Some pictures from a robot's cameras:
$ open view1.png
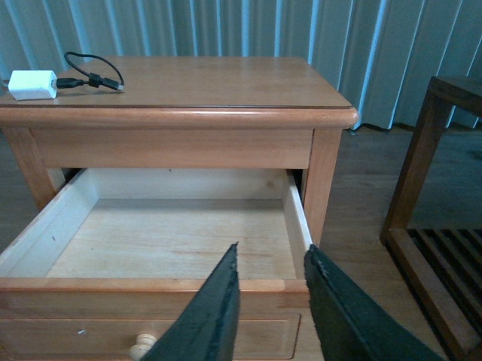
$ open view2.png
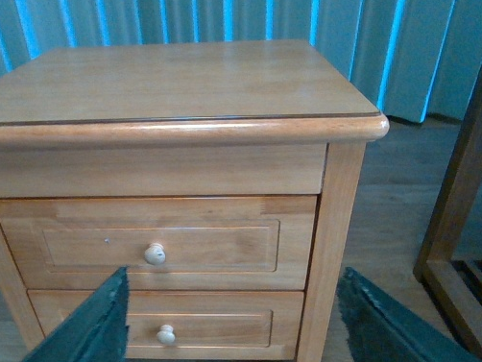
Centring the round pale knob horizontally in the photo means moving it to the right.
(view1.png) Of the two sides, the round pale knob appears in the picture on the left.
